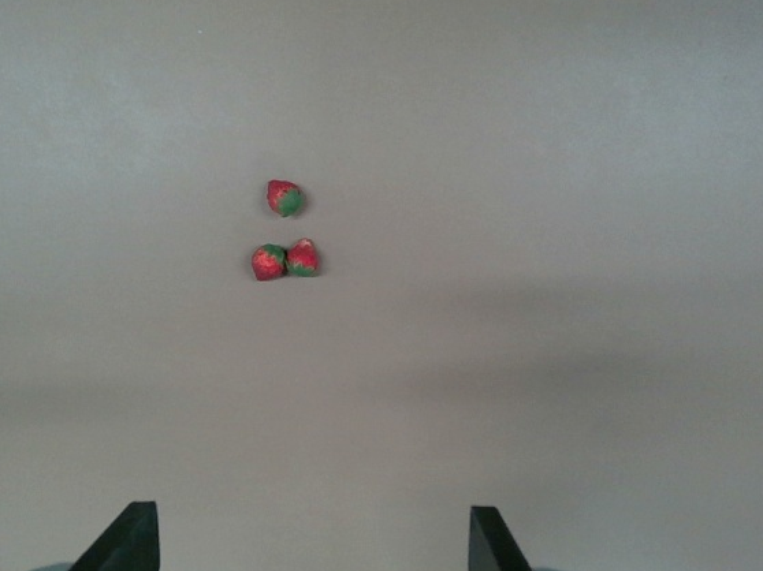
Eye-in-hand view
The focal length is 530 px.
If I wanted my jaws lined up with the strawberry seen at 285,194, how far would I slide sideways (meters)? 0.050 m left
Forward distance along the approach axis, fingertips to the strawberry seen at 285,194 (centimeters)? 35.0 cm
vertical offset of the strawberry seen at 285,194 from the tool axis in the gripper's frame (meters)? 0.141 m up
